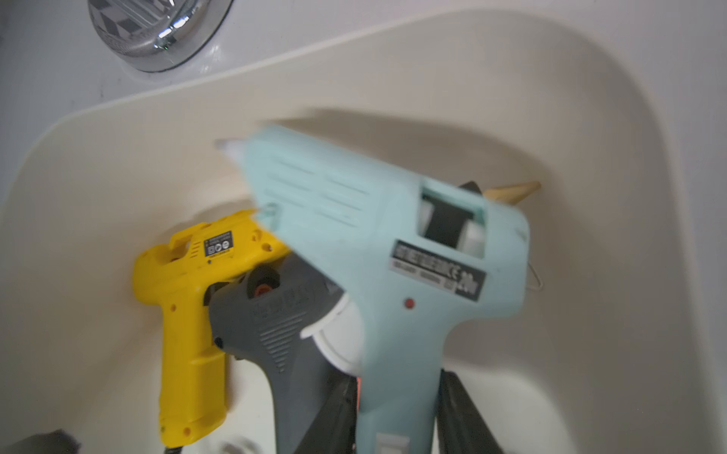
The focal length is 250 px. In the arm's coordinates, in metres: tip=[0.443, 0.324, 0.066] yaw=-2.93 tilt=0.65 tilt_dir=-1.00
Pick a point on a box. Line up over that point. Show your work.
Box: pixel (433, 35)
Where the gripper would land: (381, 377)
Offset right in the picture ~ 0.022 m
Offset up in the picture ~ 0.096 m
Picture right, in the arm's axes = (cos(yaw), sin(yaw)) = (cos(-2.93), sin(-2.93)) = (-0.978, -0.210)
Picture up, in the arm's axes = (-sin(yaw), cos(yaw)) = (0.210, -0.978)
Move = offset right * picture right + offset up * picture up = 0.022 * (-0.978, -0.210) + 0.096 * (0.210, -0.978) = (-0.001, -0.099) m
New position = tip + move = (0.443, 0.324) + (-0.001, -0.099) = (0.442, 0.225) m
Length of the move = sqrt((-0.001)**2 + (-0.099)**2) = 0.099 m
Lined up before moving (within 0.02 m)? 0.099 >= 0.02, so no
